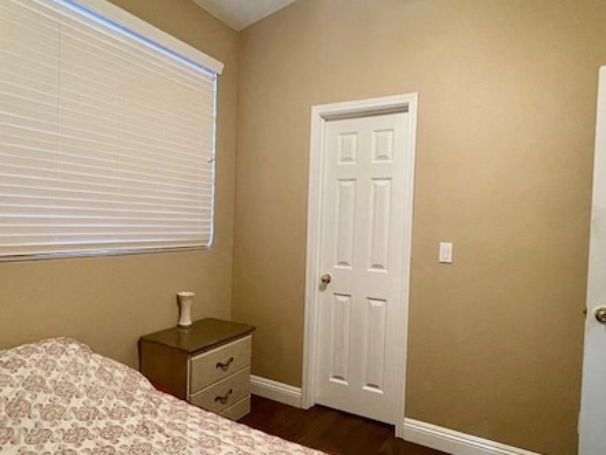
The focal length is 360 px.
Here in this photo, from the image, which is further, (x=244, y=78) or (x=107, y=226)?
(x=244, y=78)

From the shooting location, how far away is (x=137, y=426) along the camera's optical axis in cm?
131

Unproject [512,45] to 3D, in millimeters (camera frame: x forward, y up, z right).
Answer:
(1901, 962, 1111)

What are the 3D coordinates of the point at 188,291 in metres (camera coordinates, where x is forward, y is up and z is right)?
(2.49, -0.43, -0.77)

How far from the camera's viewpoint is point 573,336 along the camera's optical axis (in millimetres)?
1751

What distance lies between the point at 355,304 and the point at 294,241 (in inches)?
24.2

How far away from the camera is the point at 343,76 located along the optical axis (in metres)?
2.40

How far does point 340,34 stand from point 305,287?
171 cm

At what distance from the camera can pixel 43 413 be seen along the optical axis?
1.25 meters

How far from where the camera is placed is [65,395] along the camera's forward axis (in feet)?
4.41

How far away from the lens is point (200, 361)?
2026 millimetres

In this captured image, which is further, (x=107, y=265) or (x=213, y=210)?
(x=213, y=210)

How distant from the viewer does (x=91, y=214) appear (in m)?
1.92

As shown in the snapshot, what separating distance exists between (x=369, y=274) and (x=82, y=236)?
1.65 m

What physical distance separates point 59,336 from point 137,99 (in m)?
1.31

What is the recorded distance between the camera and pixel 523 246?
1.87 m

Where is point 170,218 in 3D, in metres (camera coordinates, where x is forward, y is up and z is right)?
(2.37, 0.06, -0.84)

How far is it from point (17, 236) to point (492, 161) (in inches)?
92.0

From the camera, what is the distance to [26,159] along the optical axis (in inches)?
65.4

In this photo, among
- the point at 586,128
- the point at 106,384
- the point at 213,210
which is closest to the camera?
the point at 106,384

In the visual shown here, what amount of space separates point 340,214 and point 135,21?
1.62 m

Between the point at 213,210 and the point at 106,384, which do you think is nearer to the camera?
the point at 106,384

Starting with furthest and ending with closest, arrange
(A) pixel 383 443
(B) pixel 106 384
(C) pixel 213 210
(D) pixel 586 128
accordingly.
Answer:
(C) pixel 213 210
(A) pixel 383 443
(D) pixel 586 128
(B) pixel 106 384
